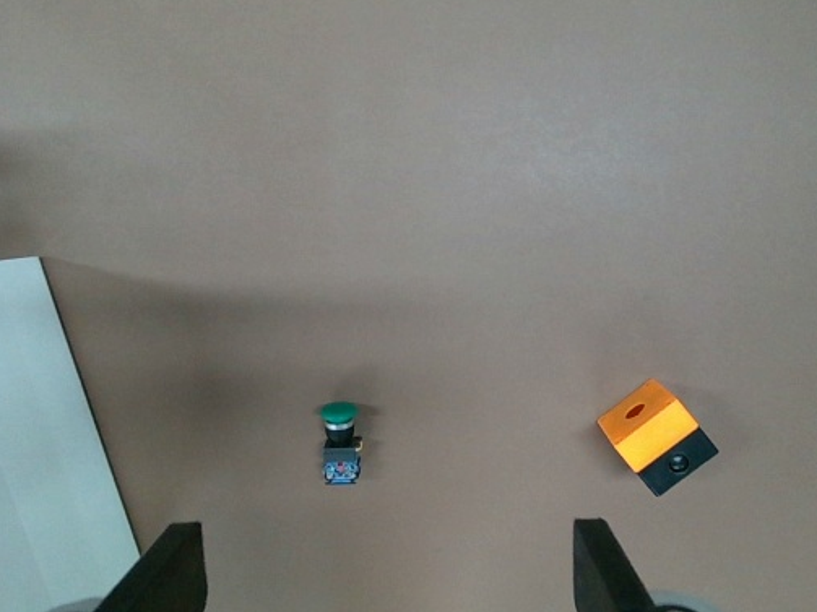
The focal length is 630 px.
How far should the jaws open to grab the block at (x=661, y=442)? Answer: 70 mm.
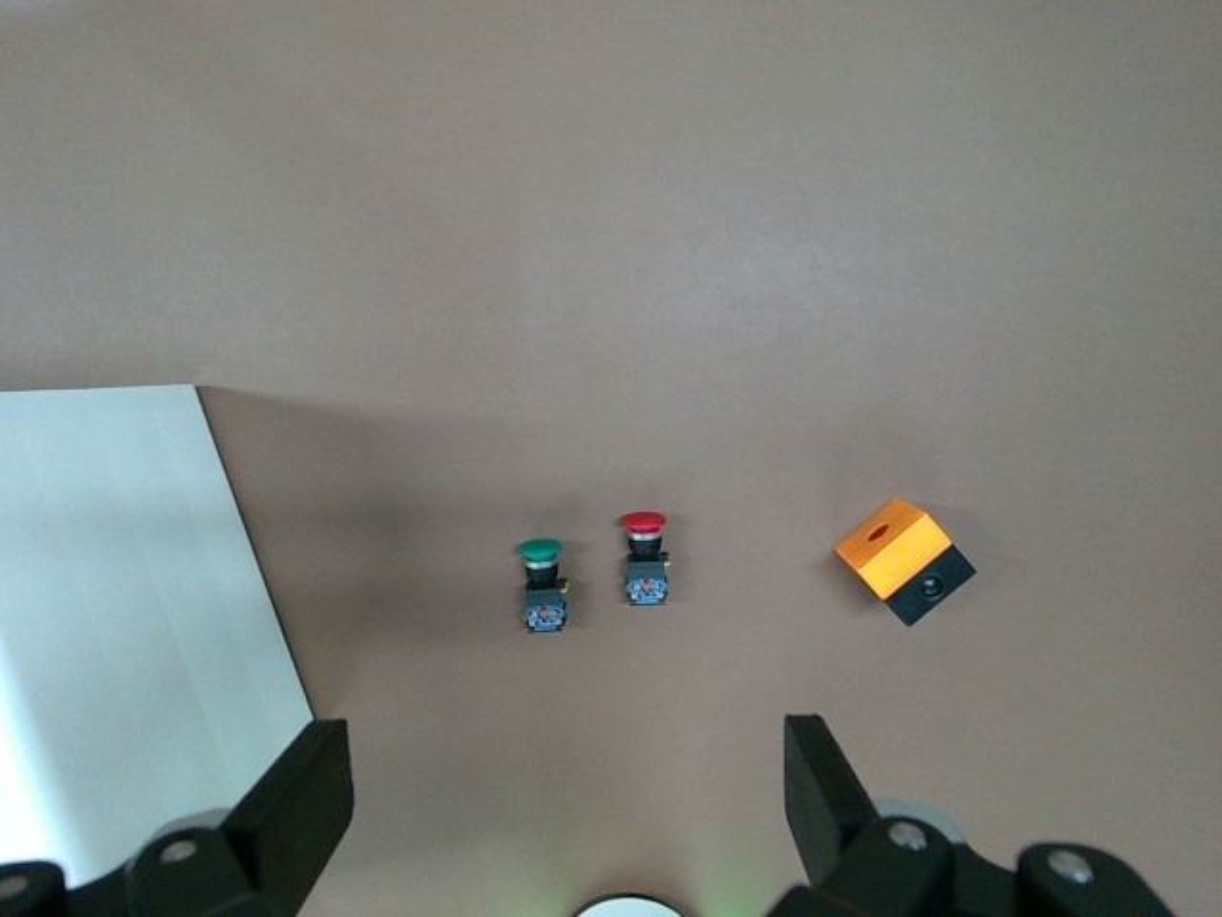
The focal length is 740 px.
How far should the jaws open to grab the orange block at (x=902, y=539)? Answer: 72 mm.
